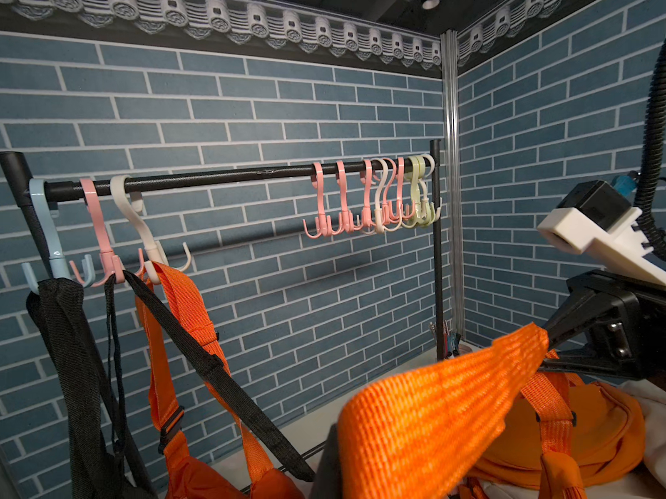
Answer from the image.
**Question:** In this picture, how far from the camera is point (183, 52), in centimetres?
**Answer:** 58.5 centimetres

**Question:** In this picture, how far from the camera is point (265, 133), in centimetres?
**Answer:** 67.0 centimetres

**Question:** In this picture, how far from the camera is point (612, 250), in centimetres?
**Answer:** 19.6 centimetres

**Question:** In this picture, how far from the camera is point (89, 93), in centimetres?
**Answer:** 52.9 centimetres

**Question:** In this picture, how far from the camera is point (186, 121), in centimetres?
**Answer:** 59.8 centimetres

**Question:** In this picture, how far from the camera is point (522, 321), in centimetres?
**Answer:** 83.1 centimetres

